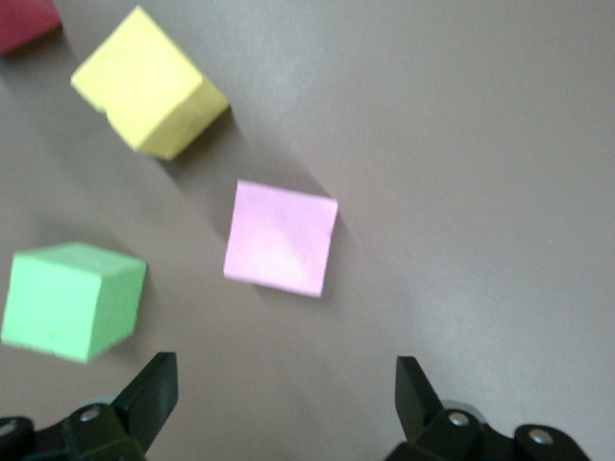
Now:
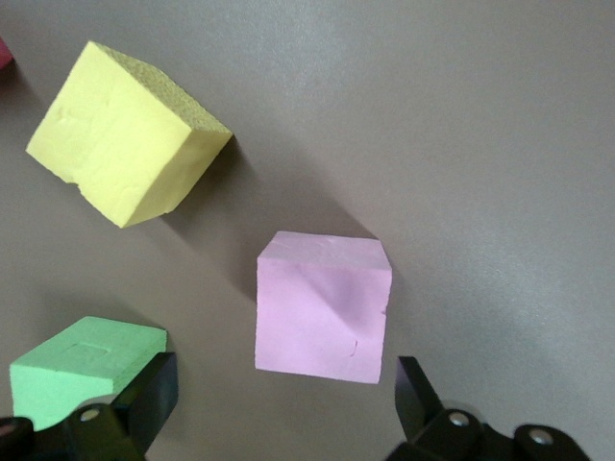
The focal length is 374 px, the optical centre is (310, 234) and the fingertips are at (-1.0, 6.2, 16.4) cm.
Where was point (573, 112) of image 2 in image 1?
[485, 115]
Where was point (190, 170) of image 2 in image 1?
[193, 123]
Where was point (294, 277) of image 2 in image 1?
[264, 200]
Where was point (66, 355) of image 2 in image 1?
[62, 257]
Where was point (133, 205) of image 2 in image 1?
[148, 130]
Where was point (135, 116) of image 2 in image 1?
[161, 65]
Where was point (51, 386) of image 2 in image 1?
[47, 281]
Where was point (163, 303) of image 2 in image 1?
[148, 238]
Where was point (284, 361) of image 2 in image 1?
[248, 269]
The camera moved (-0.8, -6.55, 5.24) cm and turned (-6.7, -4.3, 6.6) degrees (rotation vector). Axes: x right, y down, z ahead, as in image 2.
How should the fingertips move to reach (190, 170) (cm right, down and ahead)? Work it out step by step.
Same point in image 1: (193, 123)
Lens distortion: small
With the camera's turn undone = (193, 123) rotated by (6.7, 4.3, -6.6) degrees = (204, 90)
Parallax in y = 90 − 170 = -80 px
Pixels from centre = 90 − 234 = -144 px
Depth = (focal length × move down − pixels from centre × move ahead) ÷ parallax = (374 × (-6.55) − (-144) × 5.24) ÷ (-80) = (-2449.7 − (-754.56)) ÷ (-80) = -1695.14 ÷ (-80) = 21.2 cm
Right of the camera = (x − centre x) × depth ÷ focal length = (190 − 310) × 21.2 ÷ 374 = -6.8 cm
Down from the camera = (y − centre y) × depth ÷ focal length = (170 − 234) × 21.2 ÷ 374 = -3.6 cm
From the fingertips = (right, down, depth) − fingertips = (-6.8, -3.6, 21.2) − (-1.0, 6.2, 16.4) = (-5.8, -9.8, 4.8) cm
Between the fingers? no
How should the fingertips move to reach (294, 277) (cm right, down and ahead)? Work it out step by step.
Same point in image 1: (264, 200)
Lens distortion: small
With the camera's turn undone = (264, 200) rotated by (6.7, 4.3, -6.6) degrees = (286, 160)
Parallax in y = 160 − 277 = -117 px
Pixels from centre = 160 − 234 = -74 px
Depth = (focal length × move down − pixels from centre × move ahead) ÷ parallax = (374 × (-6.55) − (-74) × 5.24) ÷ (-117) = (-2449.7 − (-387.76)) ÷ (-117) = -2061.94 ÷ (-117) = 17.6 cm
Right of the camera = (x − centre x) × depth ÷ focal length = (294 − 310) × 17.6 ÷ 374 = -0.8 cm
Down from the camera = (y − centre y) × depth ÷ focal length = (277 − 234) × 17.6 ÷ 374 = 2.0 cm
From the fingertips = (right, down, depth) − fingertips = (-0.8, 2.0, 17.6) − (-1.0, 6.2, 16.4) = (0.2, -4.2, 1.2) cm
Between the fingers? no
